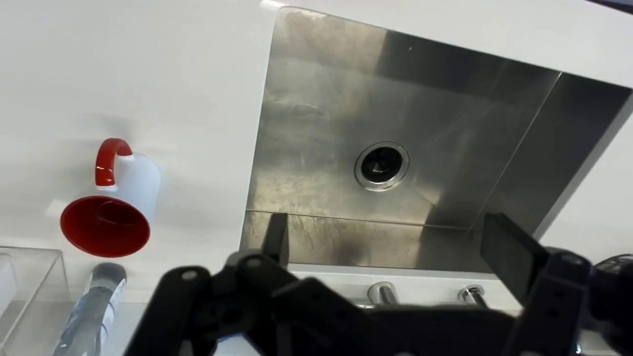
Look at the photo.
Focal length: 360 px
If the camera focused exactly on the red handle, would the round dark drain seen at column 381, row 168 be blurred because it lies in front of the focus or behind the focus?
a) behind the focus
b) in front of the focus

a

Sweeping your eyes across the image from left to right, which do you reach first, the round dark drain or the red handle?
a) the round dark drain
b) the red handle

b

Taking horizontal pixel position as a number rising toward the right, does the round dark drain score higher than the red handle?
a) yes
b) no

a

